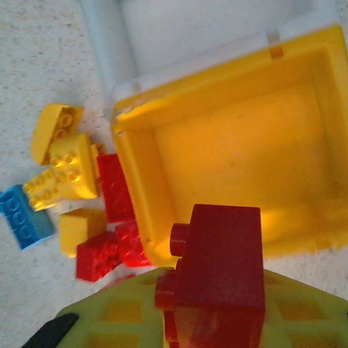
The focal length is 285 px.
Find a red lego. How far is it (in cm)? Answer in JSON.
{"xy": [217, 268], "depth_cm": 6.9}
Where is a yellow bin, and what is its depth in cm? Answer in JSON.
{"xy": [241, 167], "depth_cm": 24.6}
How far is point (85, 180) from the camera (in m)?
0.26
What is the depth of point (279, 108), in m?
0.23
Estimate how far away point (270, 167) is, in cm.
23.9
